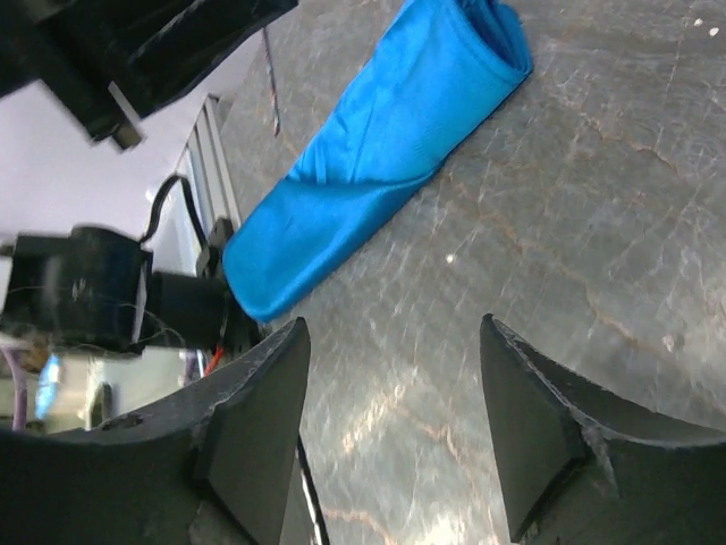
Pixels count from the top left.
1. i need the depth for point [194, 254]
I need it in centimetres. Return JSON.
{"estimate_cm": 53.9}
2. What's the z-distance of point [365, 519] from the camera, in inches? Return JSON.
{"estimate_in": 10.0}
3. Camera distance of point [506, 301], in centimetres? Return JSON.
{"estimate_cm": 20.4}
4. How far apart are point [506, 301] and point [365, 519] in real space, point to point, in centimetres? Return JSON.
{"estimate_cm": 13.9}
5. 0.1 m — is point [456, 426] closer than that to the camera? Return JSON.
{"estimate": false}
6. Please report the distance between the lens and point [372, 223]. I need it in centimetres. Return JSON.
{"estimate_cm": 27.4}
